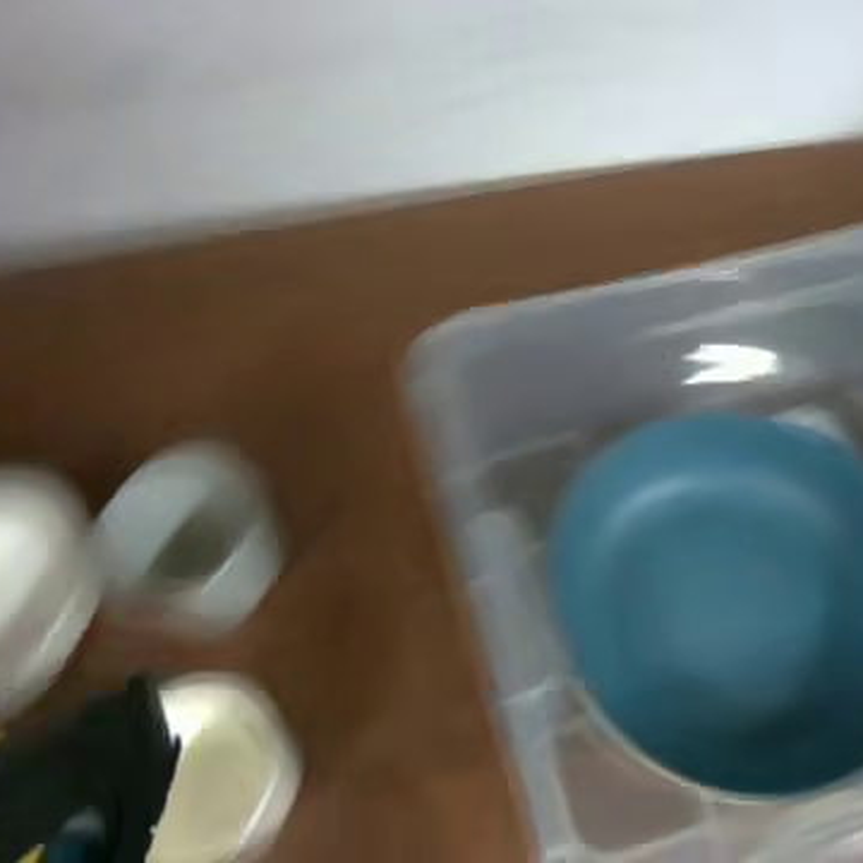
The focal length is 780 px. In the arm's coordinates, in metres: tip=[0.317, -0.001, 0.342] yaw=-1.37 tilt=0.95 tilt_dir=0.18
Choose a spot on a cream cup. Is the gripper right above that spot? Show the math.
Cream cup: at (236, 756)
Going straight down, the gripper lands at: (529, 815)
Gap right in the picture ~ -0.156 m
Gap up in the picture ~ 0.027 m
Picture right, in the arm's axes = (cos(yaw), sin(yaw)) = (cos(-1.37), sin(-1.37)) = (0.199, -0.980)
Picture up, in the arm's axes = (-sin(yaw), cos(yaw)) = (0.980, 0.199)
Move = gap right * picture right + gap up * picture up = -0.156 * (0.199, -0.980) + 0.027 * (0.980, 0.199) = (-0.005, 0.158) m
New position = tip + move = (0.317, -0.001) + (-0.005, 0.158) = (0.312, 0.157) m
Distance to move = sqrt((-0.005)**2 + 0.158**2) = 0.158 m
Lined up (within 0.02 m)? 0.158 >= 0.02, so no
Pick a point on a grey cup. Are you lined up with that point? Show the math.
Grey cup: at (190, 533)
Going straight down, the gripper lands at: (529, 815)
Gap right in the picture ~ -0.189 m
Gap up in the picture ~ 0.138 m
Picture right, in the arm's axes = (cos(yaw), sin(yaw)) = (cos(-1.37), sin(-1.37)) = (0.199, -0.980)
Picture up, in the arm's axes = (-sin(yaw), cos(yaw)) = (0.980, 0.199)
Move = gap right * picture right + gap up * picture up = -0.189 * (0.199, -0.980) + 0.138 * (0.980, 0.199) = (0.098, 0.213) m
New position = tip + move = (0.317, -0.001) + (0.098, 0.213) = (0.415, 0.212) m
Distance to move = sqrt(0.098**2 + 0.213**2) = 0.234 m
Lined up (within 0.02 m)? 0.234 >= 0.02, so no
